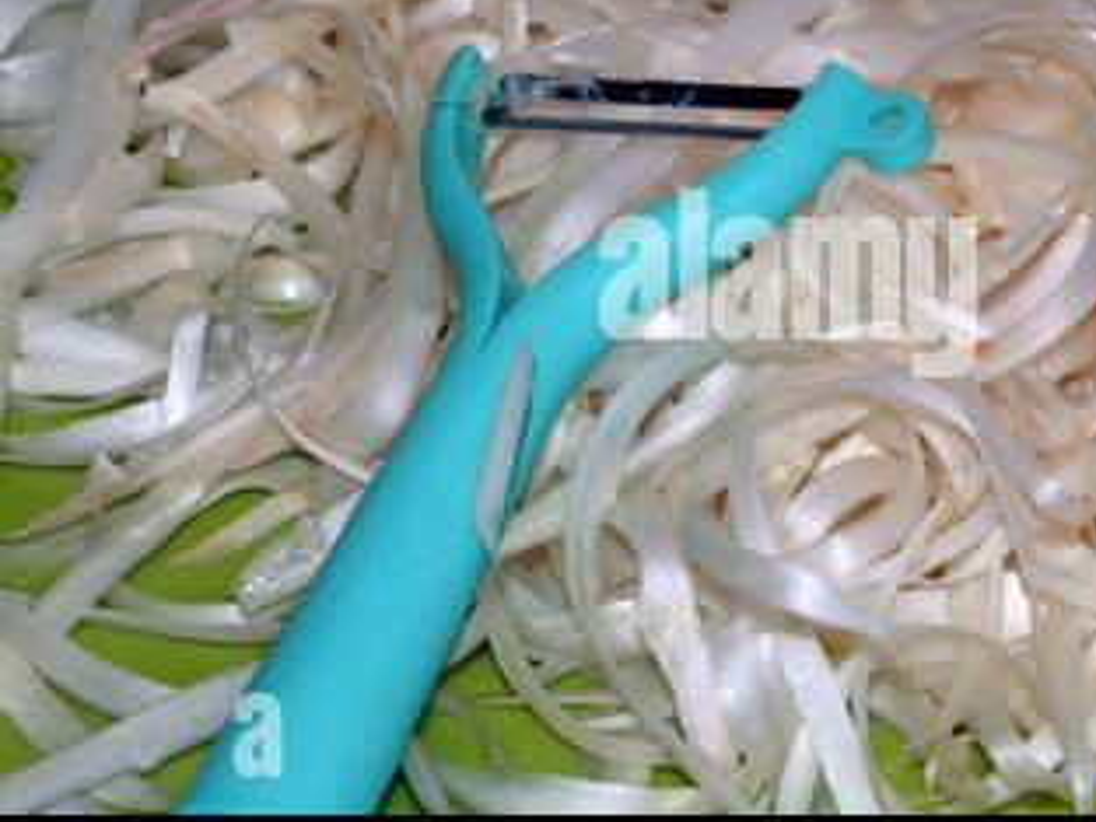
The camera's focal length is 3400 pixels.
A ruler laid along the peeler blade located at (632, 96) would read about 4.4 cm.
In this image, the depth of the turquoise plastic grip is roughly 43.8 cm.
